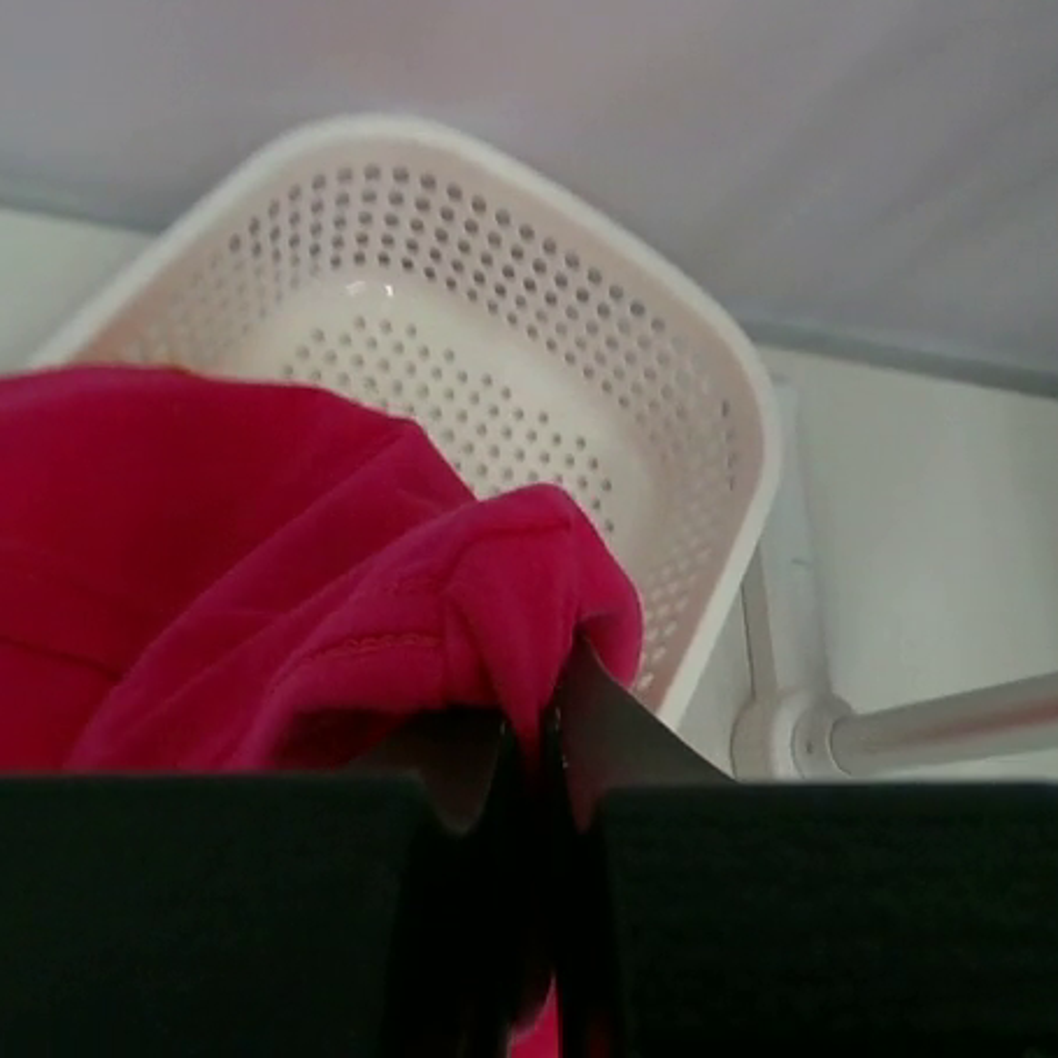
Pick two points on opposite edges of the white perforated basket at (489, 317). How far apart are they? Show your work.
True size ≈ 24.3 cm
Edge pixels: (184, 214), (762, 533)
Apparent size = √((762 − 184)² + (533 − 214)²) = 660 px
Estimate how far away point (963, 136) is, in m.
0.38
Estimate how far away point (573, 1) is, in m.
0.32
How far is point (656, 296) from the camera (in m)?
0.38
